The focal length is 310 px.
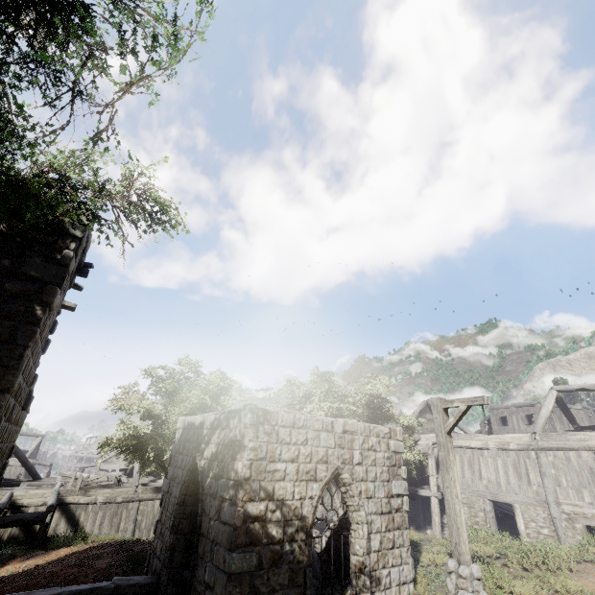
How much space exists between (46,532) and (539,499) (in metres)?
27.3

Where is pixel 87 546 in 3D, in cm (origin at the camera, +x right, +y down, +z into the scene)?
(-980, 1163, 1431)

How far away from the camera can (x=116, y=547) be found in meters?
13.8

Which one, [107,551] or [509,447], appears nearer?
[107,551]

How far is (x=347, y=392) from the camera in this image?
20104 millimetres

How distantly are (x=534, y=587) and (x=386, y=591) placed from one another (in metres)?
4.40

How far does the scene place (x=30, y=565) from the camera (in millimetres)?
12309

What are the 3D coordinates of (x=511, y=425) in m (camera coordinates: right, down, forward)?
(20.92, 12.51, 30.28)

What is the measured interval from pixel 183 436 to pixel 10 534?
634 inches

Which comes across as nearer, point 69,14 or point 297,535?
point 69,14

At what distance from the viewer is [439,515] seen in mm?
16840

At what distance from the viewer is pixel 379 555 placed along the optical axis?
865 cm

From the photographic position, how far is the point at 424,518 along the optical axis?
1932 cm

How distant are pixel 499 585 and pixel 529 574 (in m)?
0.99

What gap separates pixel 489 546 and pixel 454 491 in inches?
304

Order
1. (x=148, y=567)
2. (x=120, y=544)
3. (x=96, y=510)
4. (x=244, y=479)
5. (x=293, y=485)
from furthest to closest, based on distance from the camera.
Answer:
(x=96, y=510), (x=120, y=544), (x=148, y=567), (x=293, y=485), (x=244, y=479)

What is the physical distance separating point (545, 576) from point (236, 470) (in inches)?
400

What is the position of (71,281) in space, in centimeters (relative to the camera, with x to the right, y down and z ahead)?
(-589, -41, 794)

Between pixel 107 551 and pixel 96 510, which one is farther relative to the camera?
pixel 96 510

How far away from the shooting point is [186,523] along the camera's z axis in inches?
368

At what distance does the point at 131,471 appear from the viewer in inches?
1103

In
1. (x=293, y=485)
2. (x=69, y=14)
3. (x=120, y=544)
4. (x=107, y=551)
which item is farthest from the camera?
(x=120, y=544)

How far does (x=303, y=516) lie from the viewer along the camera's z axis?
773cm
